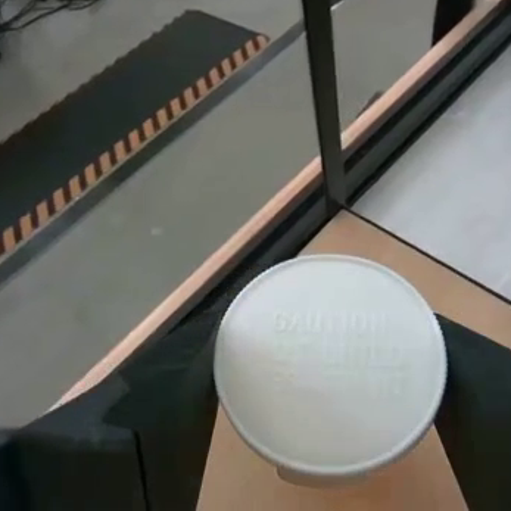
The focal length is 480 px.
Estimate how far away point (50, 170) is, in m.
1.515
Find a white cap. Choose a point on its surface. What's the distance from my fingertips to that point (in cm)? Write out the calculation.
Where the fingertips would meet: at (322, 333), depth ≈ 11.0 cm
White cap: at (330, 358), depth ≈ 8.7 cm
Ahead = object depth - fingertip depth = 8.7 - 11.0 = -2.3 cm
Right of the fingertips ≈ -0.1 cm
Down from the fingertips ≈ 0.1 cm
Total distance = √(ahead² + right² + down²) = √((-2.3)² + (-0.1)² + 0.1²) = 2.3 cm
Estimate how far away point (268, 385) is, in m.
0.086
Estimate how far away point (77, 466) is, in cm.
4.5
